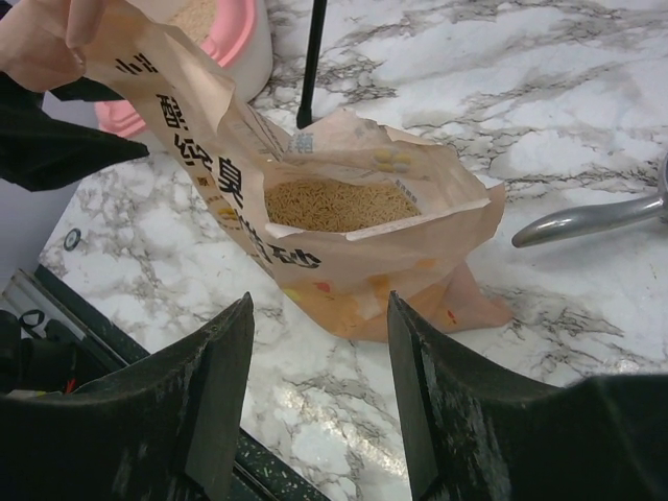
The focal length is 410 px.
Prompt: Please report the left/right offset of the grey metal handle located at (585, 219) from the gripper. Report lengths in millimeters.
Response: Roughly 171 mm right.

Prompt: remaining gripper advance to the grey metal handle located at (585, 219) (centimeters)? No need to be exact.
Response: About 11 cm along the axis.

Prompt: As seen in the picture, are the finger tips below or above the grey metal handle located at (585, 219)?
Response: In the picture, the finger tips are below the grey metal handle located at (585, 219).

